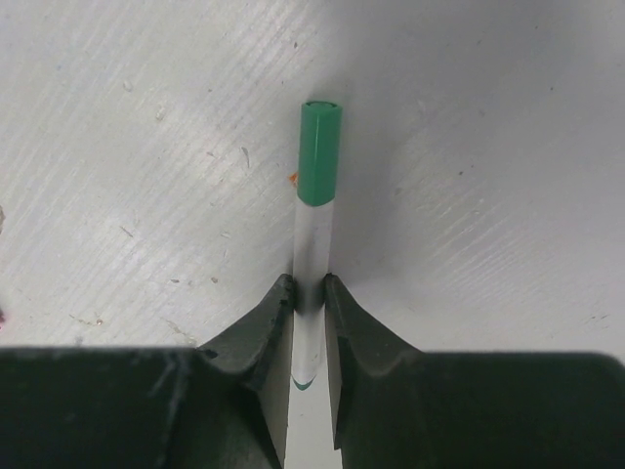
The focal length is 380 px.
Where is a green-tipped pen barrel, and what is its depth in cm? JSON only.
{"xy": [319, 136], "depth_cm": 11.5}
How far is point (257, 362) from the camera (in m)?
0.066
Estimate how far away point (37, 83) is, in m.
0.119
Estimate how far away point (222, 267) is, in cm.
15.0
